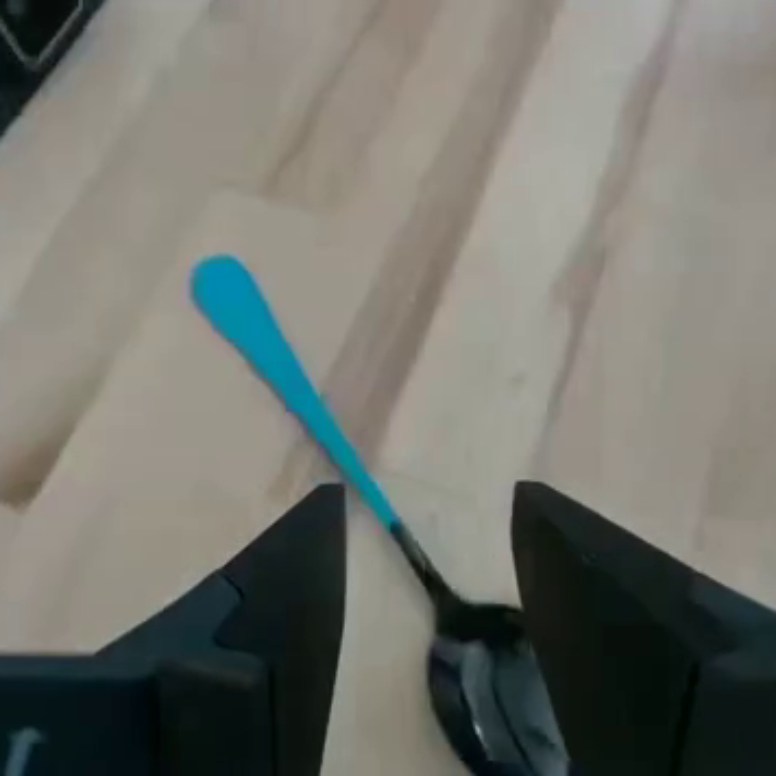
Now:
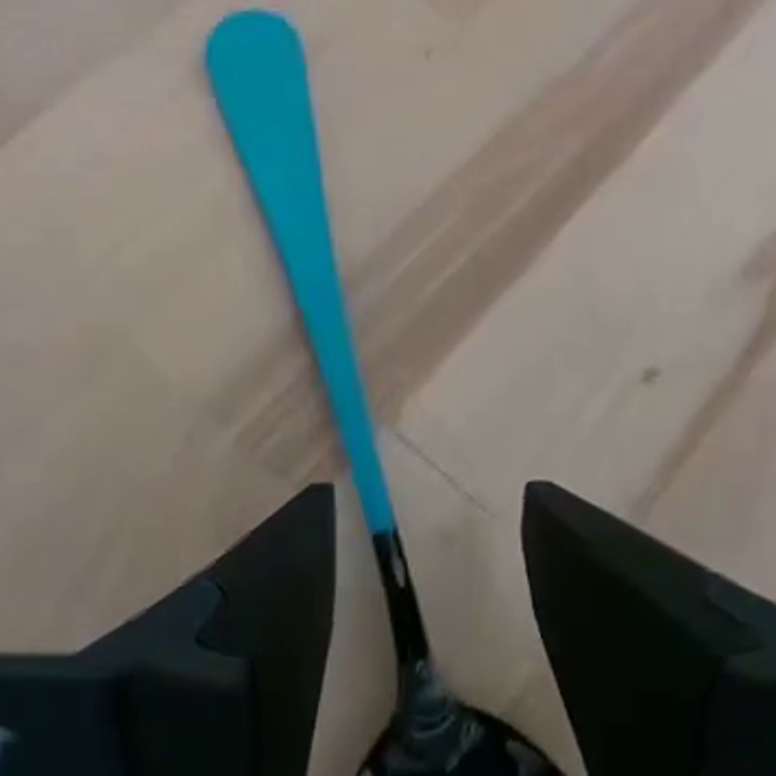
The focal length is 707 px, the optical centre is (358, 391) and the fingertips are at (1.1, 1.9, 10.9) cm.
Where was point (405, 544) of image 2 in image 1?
[411, 529]
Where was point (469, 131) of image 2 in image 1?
[361, 278]
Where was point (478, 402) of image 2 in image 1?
[425, 432]
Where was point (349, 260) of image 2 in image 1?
[319, 381]
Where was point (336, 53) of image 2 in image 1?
[267, 263]
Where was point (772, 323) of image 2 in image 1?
[579, 323]
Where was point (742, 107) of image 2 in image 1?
[516, 202]
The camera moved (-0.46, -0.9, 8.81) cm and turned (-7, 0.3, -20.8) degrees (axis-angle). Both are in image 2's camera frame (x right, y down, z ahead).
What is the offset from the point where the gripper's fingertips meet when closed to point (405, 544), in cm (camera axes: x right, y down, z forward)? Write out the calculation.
Match in image 1: (411, 529)
Lens distortion: small
Corrected for the turn = (411, 529) rotated by (7, -0.3, 20.8) degrees = (370, 452)
Disparity in y = 452 - 544 = -92 px
Pixels from centre = 452 - 391 = 61 px
Depth = (focal length × move down - pixels from centre × move ahead) / disparity = (707 × (-0.9) - 61 × 8.81) / (-92) = (-636.3 - 537.41) / (-92) = -1173.71 / (-92) = 12.8 cm
Right of the camera = (x - centre x) × depth / focal length = (405 - 358) × 12.8 / 707 = 0.9 cm
Down from the camera = (y - centre y) × depth / focal length = (544 - 391) × 12.8 / 707 = 2.8 cm
From the fingertips = (right, down, depth) - fingertips = (0.9, 2.8, 12.8) - (1.1, 1.9, 10.9) = (-0.2, 0.9, 1.9) cm
Between the fingers? maybe
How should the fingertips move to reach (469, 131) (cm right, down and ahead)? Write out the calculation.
Match in image 1: (361, 278)
Lens distortion: small
Corrected for the turn = (361, 278) rotated by (7, -0.3, 20.8) degrees = (414, 197)
Disparity in y = 197 - 131 = 66 px
Pixels from centre = 197 - 391 = -194 px
Depth = (focal length × move down - pixels from centre × move ahead) / disparity = (707 × (-0.9) - (-194) × 8.81) / 66 = (-636.3 - (-1709.14)) / 66 = 1072.84 / 66 = 16.3 cm
Right of the camera = (x - centre x) × depth / focal length = (469 - 358) × 16.3 / 707 = 2.6 cm
Down from the camera = (y - centre y) × depth / focal length = (131 - 391) × 16.3 / 707 = -6.0 cm
From the fingertips = (right, down, depth) - fingertips = (2.6, -6.0, 16.3) - (1.1, 1.9, 10.9) = (1.5, -7.9, 5.4) cm
Between the fingers? no
